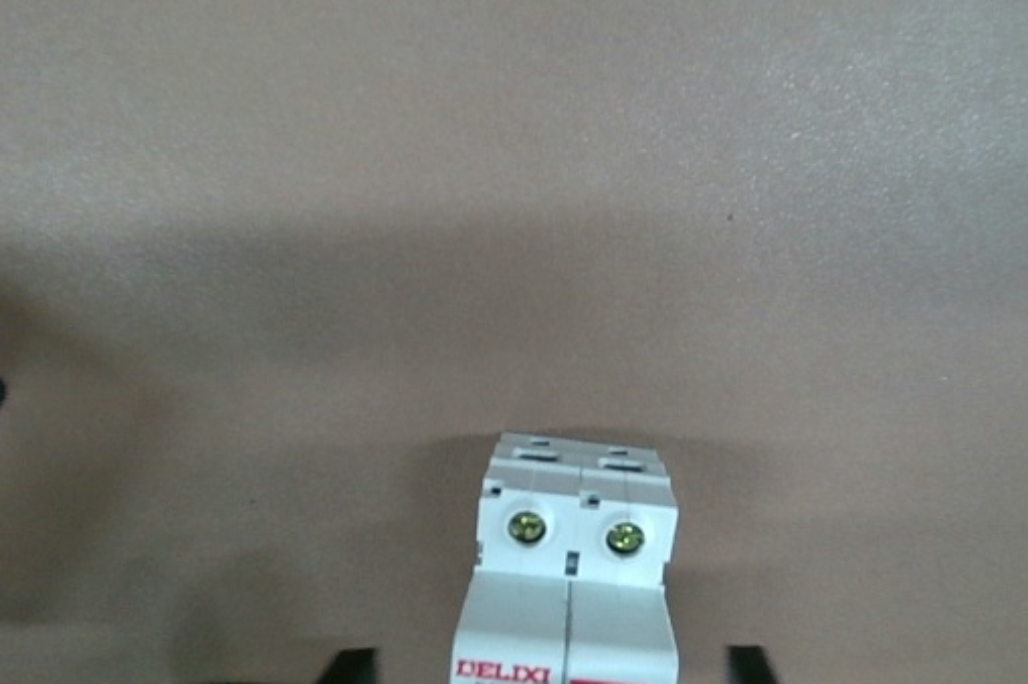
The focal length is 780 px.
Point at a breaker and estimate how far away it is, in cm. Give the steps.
Position in the image: (564, 662)
Edges: (454, 651), (677, 669)
Size in the image = √((677 − 454)² + (669 − 651)²) = 224 px
Actual size ≈ 3.6 cm
Depth = focal length × actual size / size in the image = 780 × 3.6 / 224 = 12.5 cm
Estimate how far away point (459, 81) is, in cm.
16.4
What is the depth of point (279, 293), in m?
0.174
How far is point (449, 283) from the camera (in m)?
0.174
